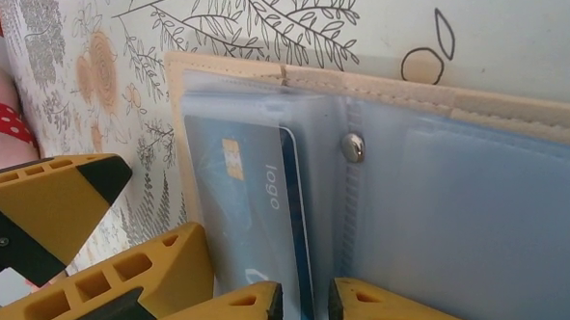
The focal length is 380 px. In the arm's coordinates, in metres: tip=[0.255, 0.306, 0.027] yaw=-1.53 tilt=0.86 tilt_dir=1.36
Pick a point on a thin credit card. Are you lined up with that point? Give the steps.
Thin credit card: pixel (246, 163)
Where the gripper would land, going straight down: (316, 293)
Offset right in the image ≈ -0.023 m
Offset up in the image ≈ 0.031 m
Image right, in the arm's axes = (cos(yaw), sin(yaw)) = (cos(-1.53), sin(-1.53)) = (0.041, -0.999)
Image up, in the arm's axes = (-sin(yaw), cos(yaw)) = (0.999, 0.041)
Move = offset right · image right + offset up · image up = -0.023 · (0.041, -0.999) + 0.031 · (0.999, 0.041) = (0.030, 0.024) m
Goal = tip + move = (0.255, 0.306) + (0.030, 0.024) = (0.285, 0.330) m
Length of the move = √(0.030² + 0.024²) = 0.038 m
Lined up (within 0.02 m)? 0.038 ≥ 0.02, so no
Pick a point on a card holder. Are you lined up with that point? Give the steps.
Card holder: pixel (475, 221)
Where the gripper would land, going straight down: (316, 293)
Offset right in the image ≈ 0.033 m
Offset up in the image ≈ 0.029 m
Image right, in the arm's axes = (cos(yaw), sin(yaw)) = (cos(-1.53), sin(-1.53)) = (0.041, -0.999)
Image up, in the arm's axes = (-sin(yaw), cos(yaw)) = (0.999, 0.041)
Move = offset right · image right + offset up · image up = 0.033 · (0.041, -0.999) + 0.029 · (0.999, 0.041) = (0.030, -0.032) m
Goal = tip + move = (0.255, 0.306) + (0.030, -0.032) = (0.285, 0.274) m
Length of the move = √(0.030² + (-0.032)²) = 0.044 m
Lined up (within 0.02 m)? 0.044 ≥ 0.02, so no
